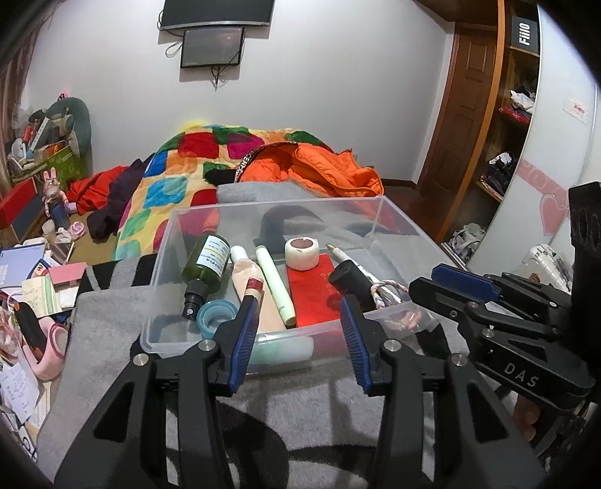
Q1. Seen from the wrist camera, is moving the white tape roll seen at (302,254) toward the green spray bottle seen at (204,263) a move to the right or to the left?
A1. left

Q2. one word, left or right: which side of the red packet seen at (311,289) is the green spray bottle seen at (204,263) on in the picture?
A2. left

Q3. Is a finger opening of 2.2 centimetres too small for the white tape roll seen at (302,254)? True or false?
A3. true

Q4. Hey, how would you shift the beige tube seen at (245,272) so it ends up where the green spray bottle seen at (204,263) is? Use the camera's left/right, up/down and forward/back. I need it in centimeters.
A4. left by 3.2 centimetres, then up by 1.2 centimetres, then back by 3.2 centimetres

